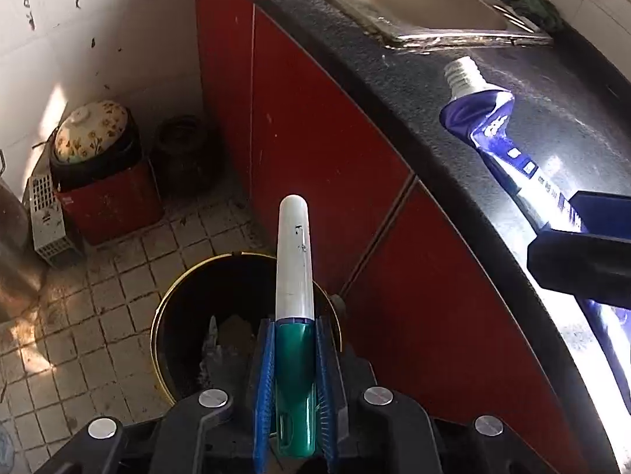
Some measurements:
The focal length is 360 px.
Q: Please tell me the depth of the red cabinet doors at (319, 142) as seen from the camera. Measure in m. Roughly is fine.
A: Maybe 0.49 metres.
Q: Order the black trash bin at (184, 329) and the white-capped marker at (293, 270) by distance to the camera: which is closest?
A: The white-capped marker, by the look of it.
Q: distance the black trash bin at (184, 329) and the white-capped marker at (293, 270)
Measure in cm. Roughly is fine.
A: Somewhere around 45 centimetres.
